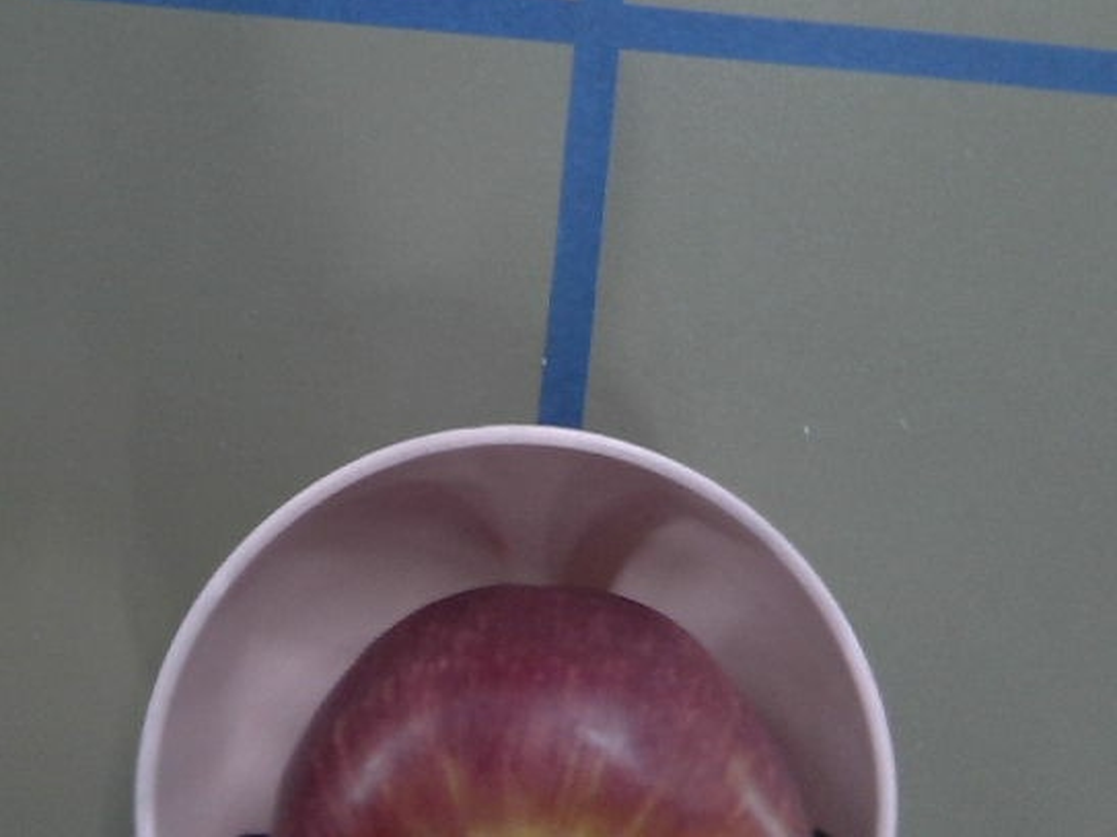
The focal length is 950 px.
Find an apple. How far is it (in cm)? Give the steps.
Pixel: (515, 712)
Endpoints: (317, 710), (753, 710)
Size in pixels = 753 − 317 = 436 px
True size ≈ 6.8 cm
Depth = focal length × true size ÷ size in pixels = 950 × 6.8 ÷ 436 = 14.8 cm
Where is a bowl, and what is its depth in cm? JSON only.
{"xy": [433, 517], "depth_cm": 18.4}
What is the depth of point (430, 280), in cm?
21.0
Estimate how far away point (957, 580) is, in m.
0.21
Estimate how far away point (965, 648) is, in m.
0.21
